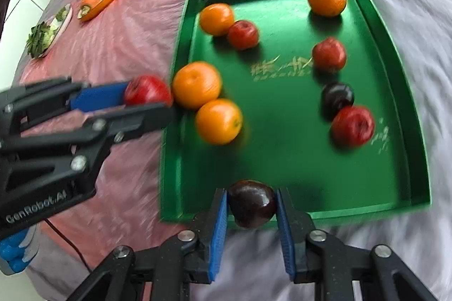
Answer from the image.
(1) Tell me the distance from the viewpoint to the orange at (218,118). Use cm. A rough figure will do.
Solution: 17 cm
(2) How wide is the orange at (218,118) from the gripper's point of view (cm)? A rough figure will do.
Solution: 4 cm
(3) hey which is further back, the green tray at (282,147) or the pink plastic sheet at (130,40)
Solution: The pink plastic sheet
